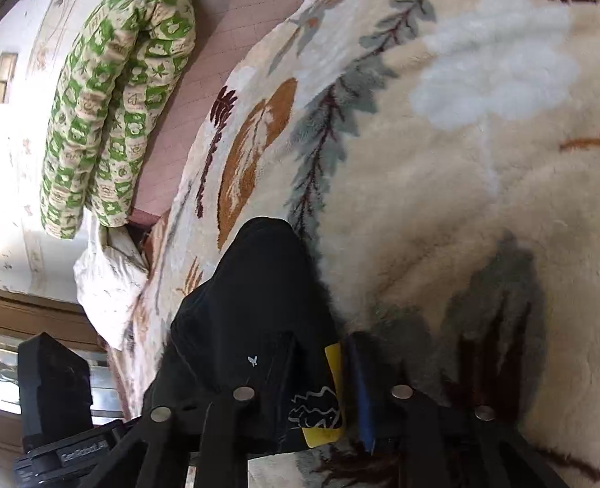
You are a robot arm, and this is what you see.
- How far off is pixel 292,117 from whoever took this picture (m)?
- 0.202 m
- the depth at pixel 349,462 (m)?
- 0.095 m
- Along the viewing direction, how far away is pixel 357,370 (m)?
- 0.085 m
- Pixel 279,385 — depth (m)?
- 0.080 m
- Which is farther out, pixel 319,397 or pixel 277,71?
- pixel 277,71
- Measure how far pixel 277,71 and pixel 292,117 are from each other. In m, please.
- 0.111 m
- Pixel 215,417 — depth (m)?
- 0.062 m
